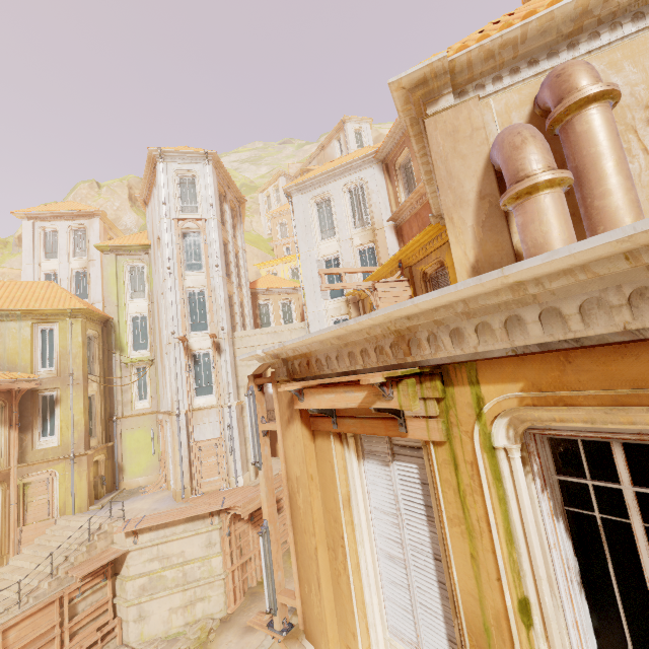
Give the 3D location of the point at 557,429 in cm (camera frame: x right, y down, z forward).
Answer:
(188, 85, 262)

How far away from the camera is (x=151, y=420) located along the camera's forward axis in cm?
2230

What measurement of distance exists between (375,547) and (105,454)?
73.9 feet

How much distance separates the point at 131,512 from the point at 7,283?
15.8 meters

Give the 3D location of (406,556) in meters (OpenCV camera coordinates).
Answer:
(0.99, 2.81, 3.93)

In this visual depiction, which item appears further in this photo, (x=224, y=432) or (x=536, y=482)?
(x=224, y=432)

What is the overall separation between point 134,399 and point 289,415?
2190 centimetres

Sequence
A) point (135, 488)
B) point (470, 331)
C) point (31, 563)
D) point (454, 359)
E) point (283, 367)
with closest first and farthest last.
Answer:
point (470, 331) → point (454, 359) → point (283, 367) → point (31, 563) → point (135, 488)

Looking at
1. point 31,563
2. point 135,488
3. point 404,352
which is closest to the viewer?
point 404,352

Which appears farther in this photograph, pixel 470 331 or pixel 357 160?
pixel 357 160

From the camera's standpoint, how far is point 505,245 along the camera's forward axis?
183 inches

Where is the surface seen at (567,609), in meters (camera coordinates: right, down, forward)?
(1.95, 2.29, 2.60)

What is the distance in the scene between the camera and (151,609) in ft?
47.8

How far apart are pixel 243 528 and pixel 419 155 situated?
60.2 ft

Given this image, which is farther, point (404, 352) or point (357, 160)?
point (357, 160)

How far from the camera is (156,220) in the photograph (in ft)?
72.4

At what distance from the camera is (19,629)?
38.8 feet

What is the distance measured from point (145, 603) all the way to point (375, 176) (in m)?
24.1

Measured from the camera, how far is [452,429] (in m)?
3.09

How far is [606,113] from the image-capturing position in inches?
148

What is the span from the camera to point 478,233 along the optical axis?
481cm

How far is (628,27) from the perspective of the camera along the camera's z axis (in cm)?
437

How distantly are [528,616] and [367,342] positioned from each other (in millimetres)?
2707
